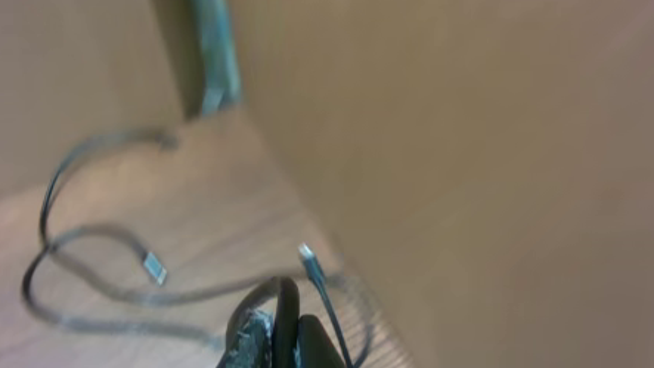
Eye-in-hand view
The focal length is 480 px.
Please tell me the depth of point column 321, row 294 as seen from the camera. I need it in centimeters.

46.5

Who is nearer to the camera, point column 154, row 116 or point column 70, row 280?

point column 70, row 280

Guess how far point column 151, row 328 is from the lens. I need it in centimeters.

44.2

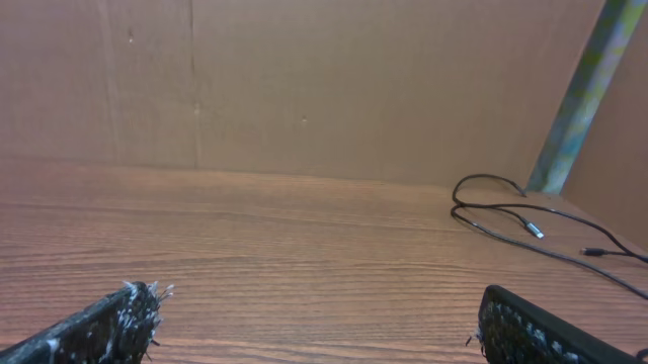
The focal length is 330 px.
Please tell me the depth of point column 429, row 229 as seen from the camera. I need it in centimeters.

50.8

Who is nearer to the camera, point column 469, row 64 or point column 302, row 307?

point column 302, row 307

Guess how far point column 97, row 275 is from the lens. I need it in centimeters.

35.2

